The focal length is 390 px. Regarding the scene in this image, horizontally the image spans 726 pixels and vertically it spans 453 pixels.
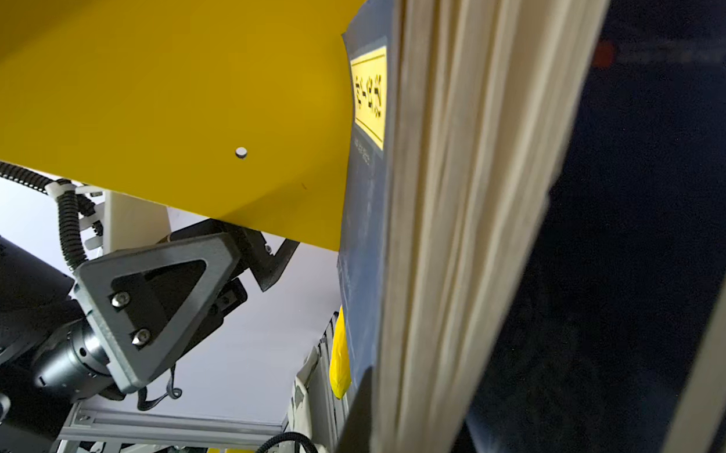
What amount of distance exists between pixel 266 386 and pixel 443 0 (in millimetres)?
882

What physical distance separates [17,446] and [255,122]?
277 mm

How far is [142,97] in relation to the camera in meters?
0.20

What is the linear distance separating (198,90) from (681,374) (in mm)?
213

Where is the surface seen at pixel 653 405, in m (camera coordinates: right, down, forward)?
(0.056, 0.032, 0.075)

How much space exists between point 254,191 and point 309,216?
0.111ft

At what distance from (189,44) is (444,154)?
0.18m

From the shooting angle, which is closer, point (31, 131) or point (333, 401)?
point (31, 131)

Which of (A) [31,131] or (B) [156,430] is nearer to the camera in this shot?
(A) [31,131]

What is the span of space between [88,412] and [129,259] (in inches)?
28.30

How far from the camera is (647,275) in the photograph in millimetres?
75

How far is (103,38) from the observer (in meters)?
0.18

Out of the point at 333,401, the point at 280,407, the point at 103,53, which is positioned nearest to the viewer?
the point at 103,53

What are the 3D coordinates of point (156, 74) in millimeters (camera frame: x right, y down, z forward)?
(-100, -71, 194)

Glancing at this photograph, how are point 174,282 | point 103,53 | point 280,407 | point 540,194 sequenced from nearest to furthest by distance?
1. point 540,194
2. point 103,53
3. point 174,282
4. point 280,407

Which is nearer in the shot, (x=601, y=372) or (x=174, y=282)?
(x=601, y=372)

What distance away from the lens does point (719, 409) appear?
2.79 inches

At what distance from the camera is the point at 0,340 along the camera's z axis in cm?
28.5

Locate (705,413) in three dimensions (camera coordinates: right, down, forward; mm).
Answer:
(63, 32, 71)

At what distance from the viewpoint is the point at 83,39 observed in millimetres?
183

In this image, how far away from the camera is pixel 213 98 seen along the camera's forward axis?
20.4cm

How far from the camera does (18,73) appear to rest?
181mm

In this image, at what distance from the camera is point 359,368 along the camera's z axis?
155 mm
